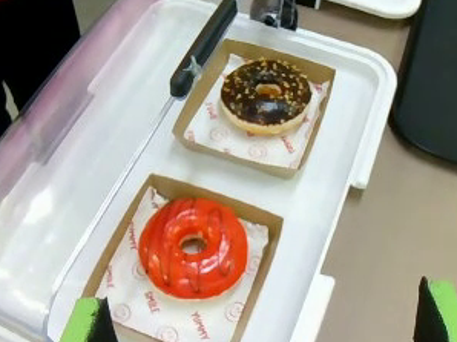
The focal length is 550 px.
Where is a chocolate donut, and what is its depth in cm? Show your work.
Pixel: (264, 97)
Opposite edges: (221, 96), (310, 96)
Span in pixels = 310 - 221 = 89 px
Physical span: about 9.3 cm
Depth = focal length * physical span / span in pixels = 550 * 9.3 / 89 = 57.5 cm
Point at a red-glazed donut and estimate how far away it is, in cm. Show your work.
Pixel: (203, 273)
Opposite edges: (138, 248), (246, 248)
Span in pixels = 246 - 138 = 108 px
Physical span: about 9.1 cm
Depth = focal length * physical span / span in pixels = 550 * 9.1 / 108 = 46.3 cm
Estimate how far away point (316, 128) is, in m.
0.553
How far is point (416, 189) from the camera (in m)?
0.539
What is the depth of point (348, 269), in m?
0.489
